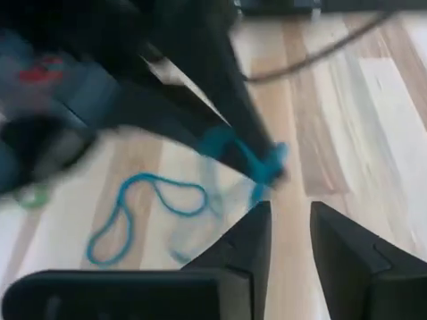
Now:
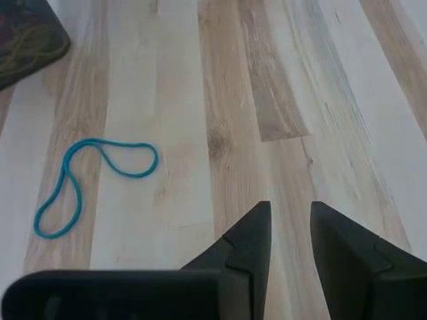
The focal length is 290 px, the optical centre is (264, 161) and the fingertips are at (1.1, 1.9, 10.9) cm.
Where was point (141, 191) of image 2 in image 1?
[189, 230]
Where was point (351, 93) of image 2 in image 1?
[390, 155]
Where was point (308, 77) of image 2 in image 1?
[351, 137]
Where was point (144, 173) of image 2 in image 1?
[193, 213]
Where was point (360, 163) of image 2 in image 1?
[397, 222]
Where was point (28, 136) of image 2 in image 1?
[89, 164]
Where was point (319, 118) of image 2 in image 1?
[360, 177]
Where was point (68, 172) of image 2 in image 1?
[122, 202]
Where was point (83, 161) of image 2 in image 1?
[137, 193]
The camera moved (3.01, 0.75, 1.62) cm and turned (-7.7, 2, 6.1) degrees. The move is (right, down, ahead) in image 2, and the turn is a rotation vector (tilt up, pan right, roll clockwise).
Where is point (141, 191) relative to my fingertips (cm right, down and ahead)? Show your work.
Same point in image 1: (189, 230)
Lens distortion: small
Corrected for the turn = (189, 230) rotated by (7.7, -2, -6.1) degrees = (186, 198)
Disparity in x = 186 - 141 = 45 px
Pixels from centre = 186 - 264 = -78 px
Depth = (focal length × move right - pixels from centre × move ahead) / disparity = (290 × 3.01 - (-78) × 1.62) / 45 = (872.9 - (-126.36)) / 45 = 999.26 / 45 = 22.2 cm
Right of the camera = (x - centre x) × depth / focal length = (141 - 264) × 22.2 / 290 = -9.4 cm
Down from the camera = (y - centre y) × depth / focal length = (191 - 161) × 22.2 / 290 = 2.3 cm
From the fingertips = (right, down, depth) - fingertips = (-9.4, 2.3, 22.2) - (1.1, 1.9, 10.9) = (-10.5, 0.4, 11.3) cm
If I closed now, would that point be between the fingertips? no
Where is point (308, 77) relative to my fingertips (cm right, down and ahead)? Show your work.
Same point in image 1: (351, 137)
Lens distortion: small
Corrected for the turn = (351, 137) rotated by (7.7, -2, -6.1) degrees = (337, 89)
Disparity in x = 337 - 308 = 29 px
Pixels from centre = 337 - 264 = 73 px
Depth = (focal length × move right - pixels from centre × move ahead) / disparity = (290 × 3.01 - 73 × 1.62) / 29 = (872.9 - 118.26) / 29 = 754.64 / 29 = 26.0 cm
Right of the camera = (x - centre x) × depth / focal length = (308 - 264) × 26.0 / 290 = 3.9 cm
Down from the camera = (y - centre y) × depth / focal length = (77 - 161) × 26.0 / 290 = -7.5 cm
From the fingertips = (right, down, depth) - fingertips = (3.9, -7.5, 26.0) - (1.1, 1.9, 10.9) = (2.8, -9.4, 15.1) cm
If I closed now, would that point be between the fingertips? no
